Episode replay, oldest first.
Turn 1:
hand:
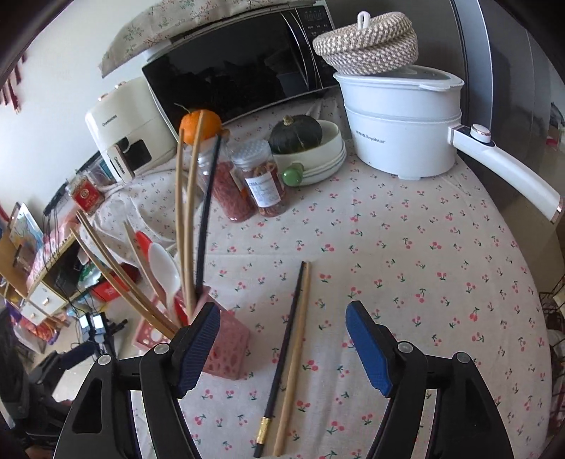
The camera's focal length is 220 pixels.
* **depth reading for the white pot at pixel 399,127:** 9.8 inches.
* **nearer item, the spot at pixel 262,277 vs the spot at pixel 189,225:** The spot at pixel 189,225.
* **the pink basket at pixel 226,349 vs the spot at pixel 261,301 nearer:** The pink basket at pixel 226,349.
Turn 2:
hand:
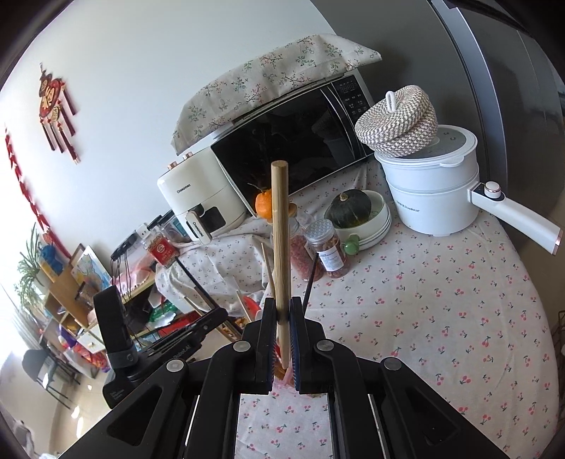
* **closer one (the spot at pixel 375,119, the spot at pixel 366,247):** The spot at pixel 375,119.
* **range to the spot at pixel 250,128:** 19.5 inches.
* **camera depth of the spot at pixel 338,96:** 18.1 inches.
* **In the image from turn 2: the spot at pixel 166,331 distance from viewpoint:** 39.6 inches.
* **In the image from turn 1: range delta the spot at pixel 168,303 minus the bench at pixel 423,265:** -1.6 inches.
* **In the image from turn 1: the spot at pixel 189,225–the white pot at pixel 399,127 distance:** 11.9 inches.
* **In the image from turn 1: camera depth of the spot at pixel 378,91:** 8.7 inches.
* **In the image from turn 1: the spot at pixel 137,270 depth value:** 35.5 inches.
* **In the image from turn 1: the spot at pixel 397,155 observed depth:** 11.4 inches.
